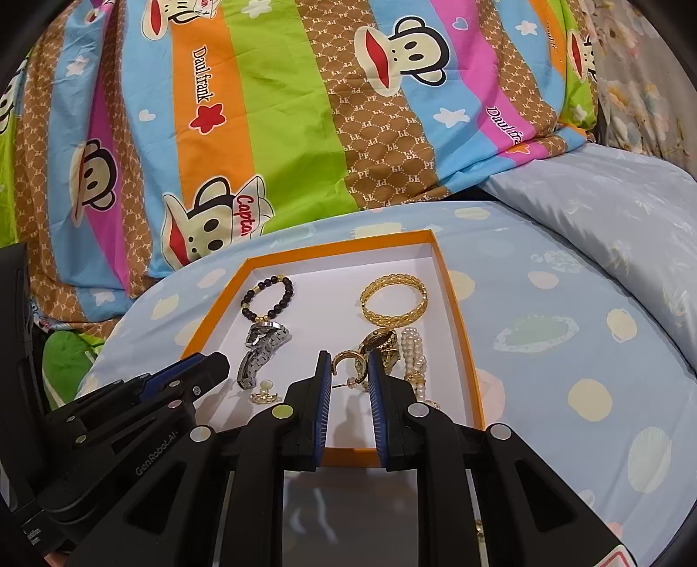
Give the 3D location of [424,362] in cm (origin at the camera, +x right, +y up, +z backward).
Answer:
(4.7, -4.4, -16.3)

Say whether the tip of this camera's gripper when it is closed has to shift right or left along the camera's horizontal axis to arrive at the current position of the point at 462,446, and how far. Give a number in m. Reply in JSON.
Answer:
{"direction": "right", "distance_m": 0.031}

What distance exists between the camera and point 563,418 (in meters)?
0.108

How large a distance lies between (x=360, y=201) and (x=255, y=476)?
0.390m

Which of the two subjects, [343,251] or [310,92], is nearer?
[343,251]

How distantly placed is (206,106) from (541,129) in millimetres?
652

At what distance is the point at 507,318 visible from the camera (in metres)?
0.181

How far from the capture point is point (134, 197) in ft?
1.385

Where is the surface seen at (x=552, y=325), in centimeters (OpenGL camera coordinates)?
(15.3, -2.4, -16.2)

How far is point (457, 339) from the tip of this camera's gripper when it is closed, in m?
0.075

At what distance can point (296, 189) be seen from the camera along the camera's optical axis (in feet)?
1.324

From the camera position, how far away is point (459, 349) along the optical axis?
6.11 inches

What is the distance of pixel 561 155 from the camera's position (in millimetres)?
402

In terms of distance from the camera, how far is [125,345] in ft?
0.856

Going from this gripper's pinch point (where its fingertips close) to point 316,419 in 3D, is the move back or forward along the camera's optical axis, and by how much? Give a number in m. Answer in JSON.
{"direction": "back", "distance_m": 0.054}

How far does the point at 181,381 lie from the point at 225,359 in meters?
0.045

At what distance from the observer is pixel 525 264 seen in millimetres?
224

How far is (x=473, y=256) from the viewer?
255 millimetres

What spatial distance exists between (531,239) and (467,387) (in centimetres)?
22.1

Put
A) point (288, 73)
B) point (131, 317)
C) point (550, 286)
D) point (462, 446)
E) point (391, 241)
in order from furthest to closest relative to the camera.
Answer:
point (288, 73)
point (131, 317)
point (391, 241)
point (550, 286)
point (462, 446)

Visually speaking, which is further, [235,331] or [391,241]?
[391,241]

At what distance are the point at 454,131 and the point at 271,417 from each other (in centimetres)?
46.9

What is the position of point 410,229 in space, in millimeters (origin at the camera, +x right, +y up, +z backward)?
(76, 82, -328)

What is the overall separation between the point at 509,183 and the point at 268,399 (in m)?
0.394

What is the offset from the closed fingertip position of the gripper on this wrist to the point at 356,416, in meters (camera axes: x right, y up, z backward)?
(0.002, -0.038, -0.023)

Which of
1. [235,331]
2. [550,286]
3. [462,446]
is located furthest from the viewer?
[235,331]

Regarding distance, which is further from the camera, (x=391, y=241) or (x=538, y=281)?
(x=391, y=241)
